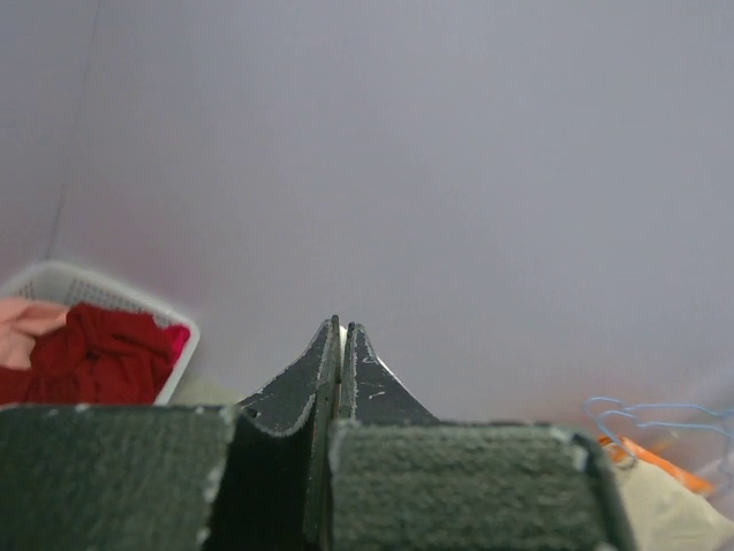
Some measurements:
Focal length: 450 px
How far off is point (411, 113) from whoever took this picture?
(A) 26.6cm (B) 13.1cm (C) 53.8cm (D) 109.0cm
C

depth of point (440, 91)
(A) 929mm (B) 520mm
B

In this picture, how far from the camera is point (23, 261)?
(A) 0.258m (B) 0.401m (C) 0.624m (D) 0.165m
C

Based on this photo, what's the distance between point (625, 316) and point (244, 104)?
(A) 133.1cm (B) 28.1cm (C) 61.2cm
C

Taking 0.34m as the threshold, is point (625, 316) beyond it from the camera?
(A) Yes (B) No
A

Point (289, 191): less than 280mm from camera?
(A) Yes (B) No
B

